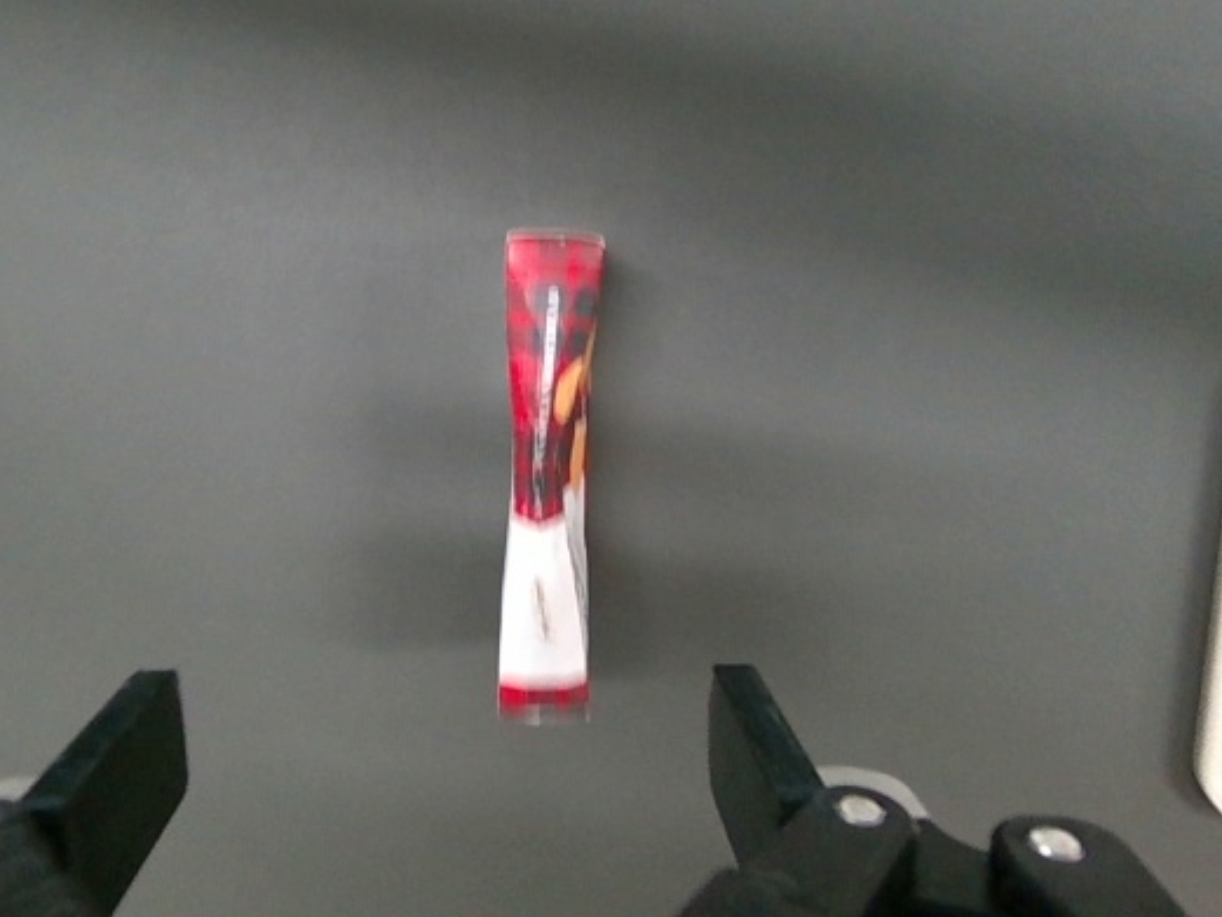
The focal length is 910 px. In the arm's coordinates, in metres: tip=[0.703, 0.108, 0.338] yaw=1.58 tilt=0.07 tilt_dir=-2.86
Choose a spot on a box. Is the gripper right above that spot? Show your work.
Box: at (547, 472)
Where the gripper would land: (492, 422)
Offset right in the image ≈ 0.026 m
Offset up in the image ≈ -0.006 m
Image right, in the arm's axes = (cos(yaw), sin(yaw)) = (cos(1.58), sin(1.58)) = (-0.009, 1.000)
Image up, in the arm's axes = (-sin(yaw), cos(yaw)) = (-1.000, -0.009)
Move = offset right · image right + offset up · image up = 0.026 · (-0.009, 1.000) + (-0.006) · (-1.000, -0.009) = (0.006, 0.026) m
New position = tip + move = (0.703, 0.108) + (0.006, 0.026) = (0.709, 0.134) m
Distance to move = √(0.006² + 0.026²) = 0.027 m
Lined up (within 0.02 m)? 0.027 ≥ 0.02, so no
